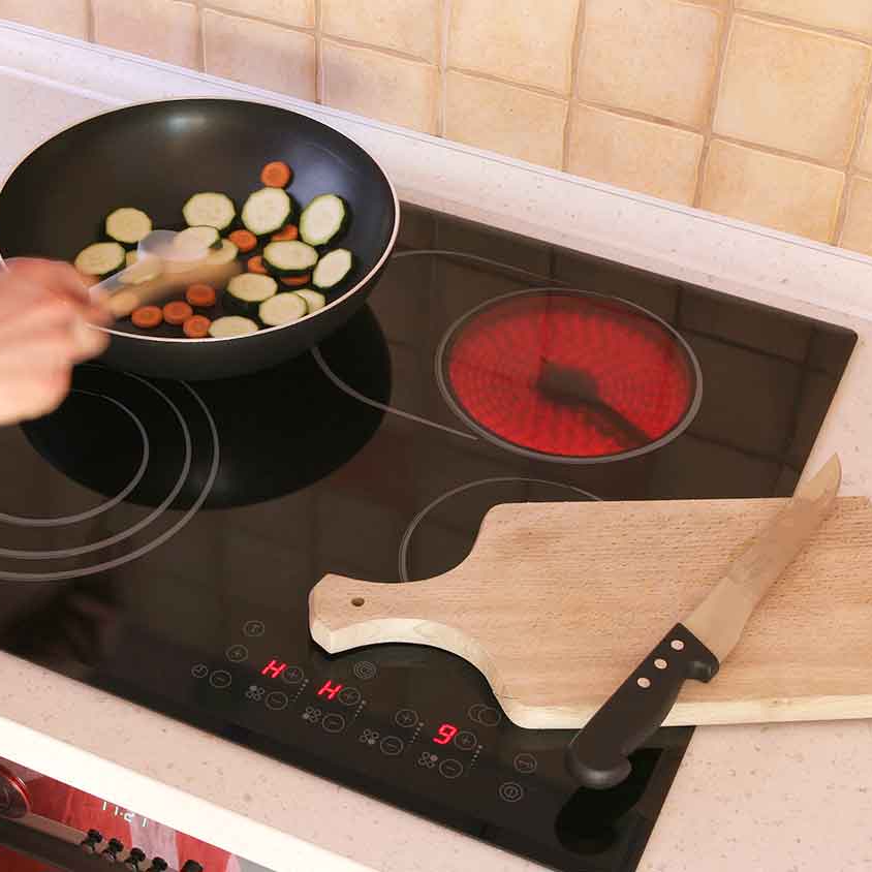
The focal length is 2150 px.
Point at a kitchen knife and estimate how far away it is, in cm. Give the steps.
Position in the image: (698, 639)
Endpoints: (578, 781), (838, 459)
Span in the image = √((838 − 578)² + (781 − 459)²) = 414 px
Actual span ≈ 23.6 cm
Depth = focal length × actual span ÷ span in the image = 2150 × 23.6 ÷ 414 = 122.6 cm
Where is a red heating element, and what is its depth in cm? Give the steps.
Position in the image: (570, 374)
Endpoints: (443, 359), (697, 390)
Span in the image = √((697 − 443)² + (390 − 359)²) = 256 px
Actual span ≈ 17.6 cm
Depth = focal length × actual span ÷ span in the image = 2150 × 17.6 ÷ 256 = 147.8 cm
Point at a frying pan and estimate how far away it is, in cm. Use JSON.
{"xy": [161, 186], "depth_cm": 159.4}
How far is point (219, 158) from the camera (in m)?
1.599
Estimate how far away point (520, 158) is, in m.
1.614
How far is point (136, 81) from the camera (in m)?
1.733
